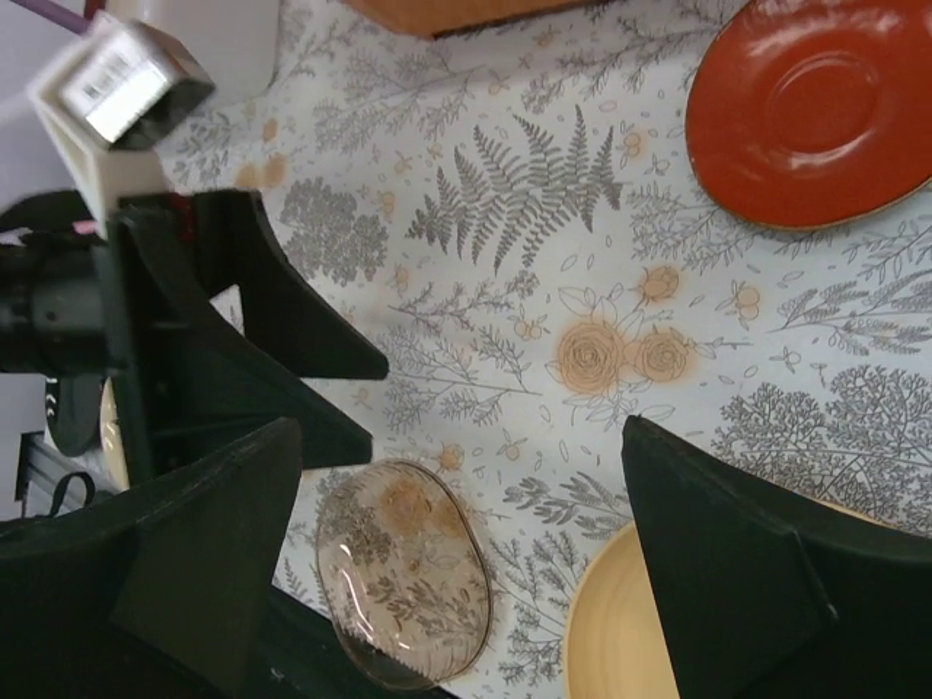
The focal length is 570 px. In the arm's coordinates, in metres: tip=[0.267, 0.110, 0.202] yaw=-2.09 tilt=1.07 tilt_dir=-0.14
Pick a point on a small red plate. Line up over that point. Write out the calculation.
Small red plate: pixel (810, 108)
Where the gripper would land: (663, 414)
Offset right in the picture ≈ 0.075 m
Offset up in the picture ≈ 0.142 m
Picture right, in the arm's axes = (cos(yaw), sin(yaw)) = (cos(-2.09), sin(-2.09)) = (-0.496, -0.868)
Picture up, in the arm's axes = (-sin(yaw), cos(yaw)) = (0.868, -0.496)
Move = offset right · picture right + offset up · picture up = 0.075 · (-0.496, -0.868) + 0.142 · (0.868, -0.496) = (0.086, -0.136) m
New position = tip + move = (0.267, 0.110) + (0.086, -0.136) = (0.353, -0.026) m
Length of the move = √(0.086² + (-0.136)²) = 0.161 m
Already lined up (within 0.02 m)? 0.161 ≥ 0.02, so no
